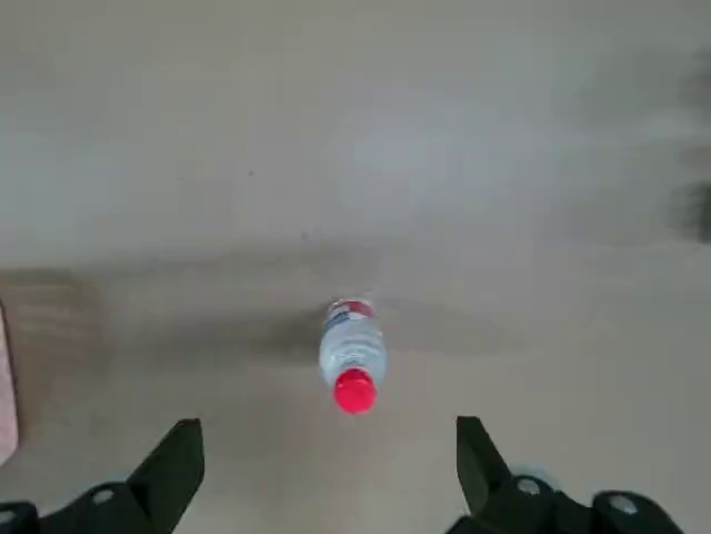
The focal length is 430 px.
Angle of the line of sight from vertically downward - 8°
